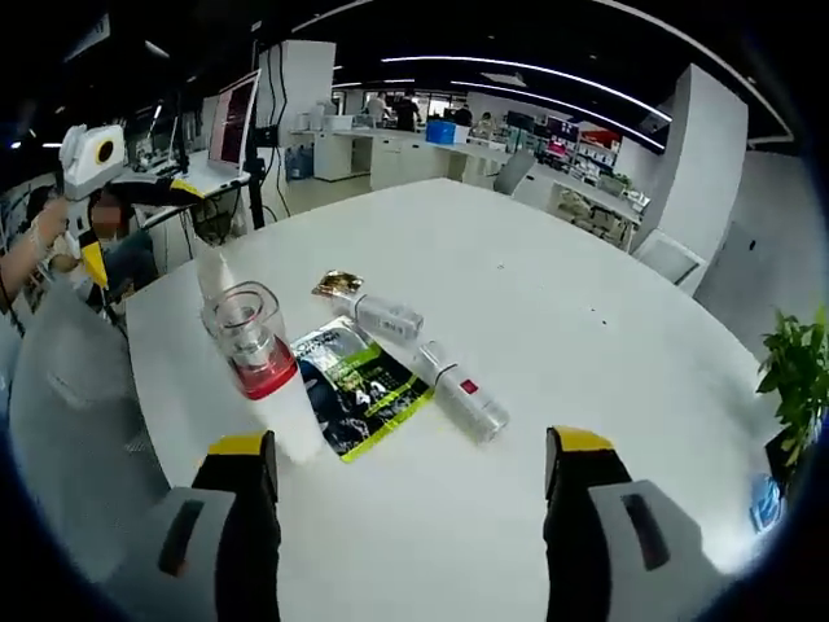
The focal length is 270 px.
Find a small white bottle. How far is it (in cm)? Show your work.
Position in the image: (393, 320)
Edge pixels: (369, 329), (381, 298)
Apparent size = √((381 - 369)² + (329 - 298)²) = 33 px
True size ≈ 4.2 cm
Distance = focal length · true size / apparent size = 270 · 4.2 / 33 = 34.4 cm
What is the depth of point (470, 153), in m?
2.172
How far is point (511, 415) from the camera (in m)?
0.262
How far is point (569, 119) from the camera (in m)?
3.962
